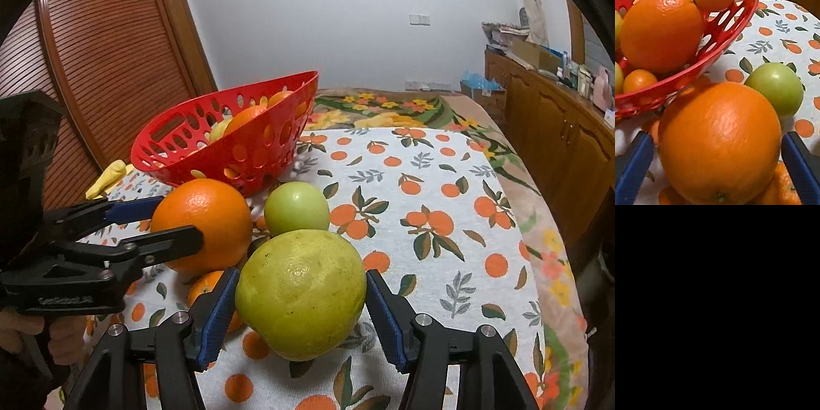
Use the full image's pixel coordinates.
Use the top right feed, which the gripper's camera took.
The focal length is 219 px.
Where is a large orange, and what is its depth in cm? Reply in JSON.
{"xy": [720, 144], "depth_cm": 10.0}
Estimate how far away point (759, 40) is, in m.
0.29
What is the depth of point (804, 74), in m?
0.25
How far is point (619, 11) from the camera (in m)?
0.26
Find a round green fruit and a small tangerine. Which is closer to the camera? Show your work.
Round green fruit: at (775, 90), depth ≈ 16.8 cm
Small tangerine: at (779, 200), depth ≈ 11.9 cm
Depths: 11.9 < 16.8
Closer to the camera: small tangerine
